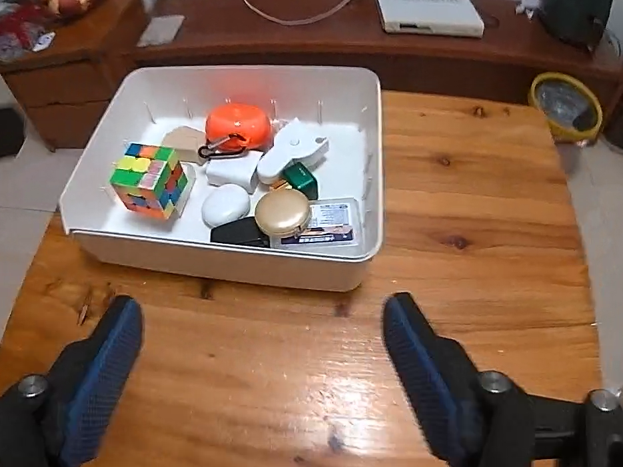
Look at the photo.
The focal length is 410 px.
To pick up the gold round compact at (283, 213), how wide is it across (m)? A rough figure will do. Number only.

0.06

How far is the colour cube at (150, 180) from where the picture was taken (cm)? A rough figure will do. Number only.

39

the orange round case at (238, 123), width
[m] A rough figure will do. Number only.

0.08

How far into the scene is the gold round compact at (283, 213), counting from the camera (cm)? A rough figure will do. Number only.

38

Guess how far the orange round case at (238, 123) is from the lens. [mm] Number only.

455

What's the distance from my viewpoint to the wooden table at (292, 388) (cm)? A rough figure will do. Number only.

33

